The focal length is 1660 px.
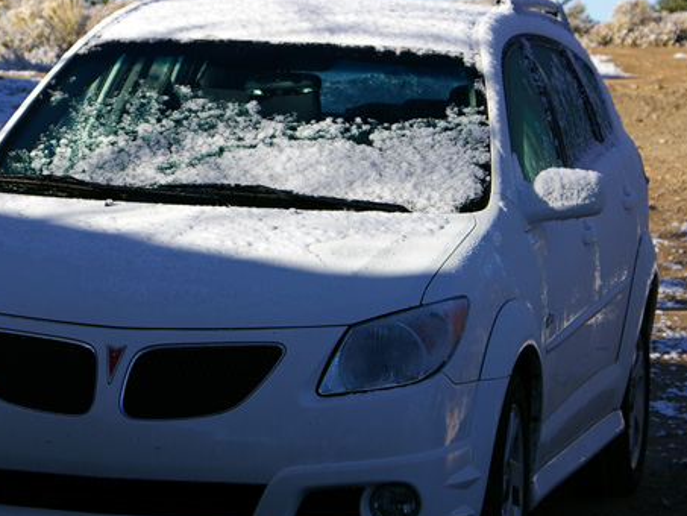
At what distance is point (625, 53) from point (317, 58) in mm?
23121

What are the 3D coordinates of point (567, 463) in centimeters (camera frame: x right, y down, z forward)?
(71, 65, 529)

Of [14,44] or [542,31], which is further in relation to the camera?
[14,44]

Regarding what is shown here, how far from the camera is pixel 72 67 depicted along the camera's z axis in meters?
5.52

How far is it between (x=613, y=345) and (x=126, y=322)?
8.10 feet

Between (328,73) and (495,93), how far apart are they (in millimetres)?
556

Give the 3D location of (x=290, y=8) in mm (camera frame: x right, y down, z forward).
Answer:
(-180, -845, 5606)

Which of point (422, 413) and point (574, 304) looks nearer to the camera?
point (422, 413)

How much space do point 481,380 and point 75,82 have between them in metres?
1.99

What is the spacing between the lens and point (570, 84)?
6.27 metres

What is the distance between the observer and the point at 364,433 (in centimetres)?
397

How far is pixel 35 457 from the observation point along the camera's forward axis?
3999mm

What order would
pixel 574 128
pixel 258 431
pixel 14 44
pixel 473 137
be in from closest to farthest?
pixel 258 431, pixel 473 137, pixel 574 128, pixel 14 44

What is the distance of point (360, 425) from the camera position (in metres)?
3.97

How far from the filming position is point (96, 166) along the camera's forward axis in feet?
16.6

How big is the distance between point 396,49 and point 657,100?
17193mm

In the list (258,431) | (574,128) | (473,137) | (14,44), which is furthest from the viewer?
(14,44)

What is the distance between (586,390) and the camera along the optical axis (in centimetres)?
555

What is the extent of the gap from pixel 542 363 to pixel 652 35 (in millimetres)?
30940

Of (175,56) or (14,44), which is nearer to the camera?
(175,56)

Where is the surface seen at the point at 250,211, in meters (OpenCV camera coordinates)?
(-0.26, -0.13, 4.65)

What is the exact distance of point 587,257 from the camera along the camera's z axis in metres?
5.46

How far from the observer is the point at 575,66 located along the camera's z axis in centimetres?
653
